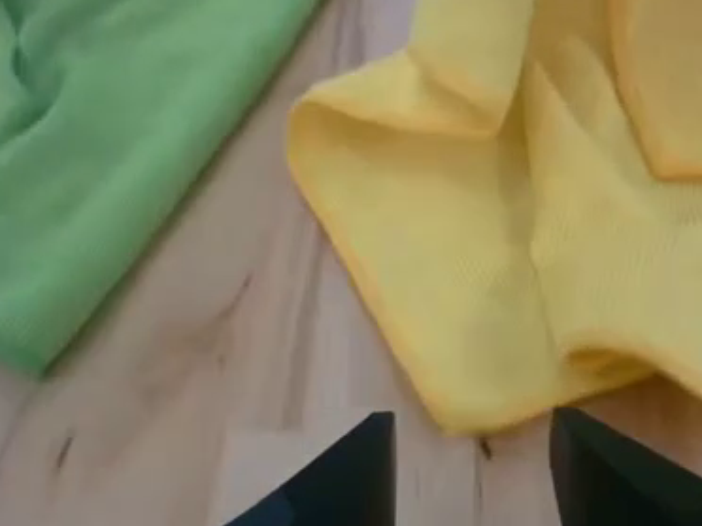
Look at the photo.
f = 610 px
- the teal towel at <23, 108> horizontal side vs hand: Left
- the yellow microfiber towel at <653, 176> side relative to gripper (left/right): Right
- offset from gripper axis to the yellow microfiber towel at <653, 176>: 7.5 cm right, 3.3 cm up
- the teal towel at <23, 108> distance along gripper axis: 14.6 cm
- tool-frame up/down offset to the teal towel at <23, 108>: 5.6 cm up
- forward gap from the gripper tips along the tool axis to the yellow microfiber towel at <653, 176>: 12.6 cm
